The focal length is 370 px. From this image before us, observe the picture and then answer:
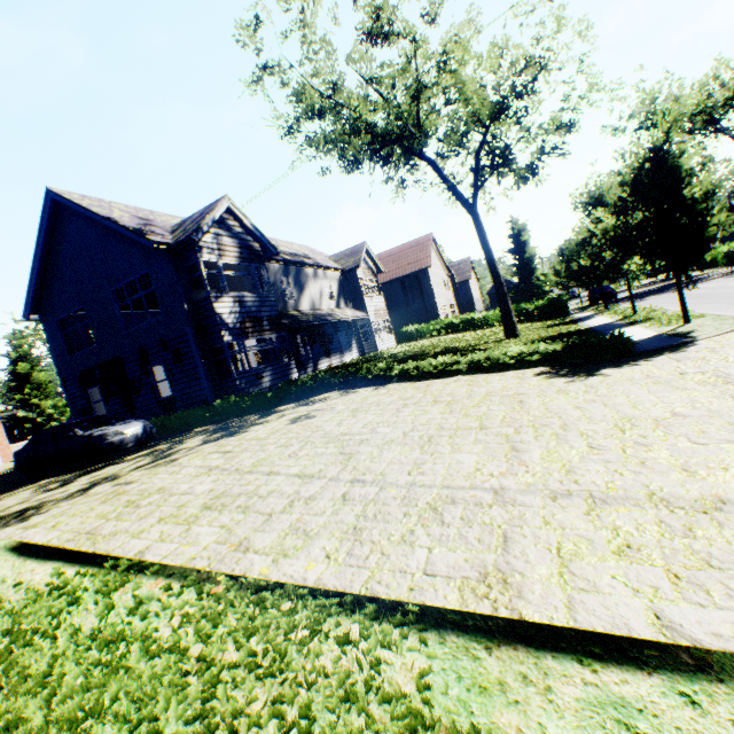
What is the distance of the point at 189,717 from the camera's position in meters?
2.38

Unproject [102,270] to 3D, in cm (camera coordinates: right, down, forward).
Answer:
(-1189, -436, 1650)

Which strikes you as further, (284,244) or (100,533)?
(284,244)

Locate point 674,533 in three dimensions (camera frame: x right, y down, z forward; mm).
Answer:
(2552, 1383, 3041)

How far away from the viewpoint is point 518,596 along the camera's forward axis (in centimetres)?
270

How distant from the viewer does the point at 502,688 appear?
7.27 ft

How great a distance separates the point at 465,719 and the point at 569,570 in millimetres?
1340

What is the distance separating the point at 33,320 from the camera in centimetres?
1908

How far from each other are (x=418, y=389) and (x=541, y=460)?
258 inches

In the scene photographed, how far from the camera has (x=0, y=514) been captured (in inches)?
313

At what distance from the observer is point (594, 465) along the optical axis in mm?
4461

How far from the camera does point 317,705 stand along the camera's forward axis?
233 cm

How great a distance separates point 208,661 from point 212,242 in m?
15.8

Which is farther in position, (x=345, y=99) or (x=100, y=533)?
(x=345, y=99)

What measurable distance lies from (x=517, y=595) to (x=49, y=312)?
24.0 m

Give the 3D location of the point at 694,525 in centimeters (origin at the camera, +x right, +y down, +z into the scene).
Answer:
(276, 134, 309)

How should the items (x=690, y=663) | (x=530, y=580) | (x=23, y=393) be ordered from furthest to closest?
(x=23, y=393)
(x=530, y=580)
(x=690, y=663)

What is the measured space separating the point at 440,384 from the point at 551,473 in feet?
22.8

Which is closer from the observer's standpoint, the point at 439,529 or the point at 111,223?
the point at 439,529

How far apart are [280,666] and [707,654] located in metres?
2.69

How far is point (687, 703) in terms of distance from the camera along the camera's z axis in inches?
77.0

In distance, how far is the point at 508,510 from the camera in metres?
3.83

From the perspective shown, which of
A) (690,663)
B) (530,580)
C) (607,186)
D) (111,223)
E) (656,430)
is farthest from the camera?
(607,186)
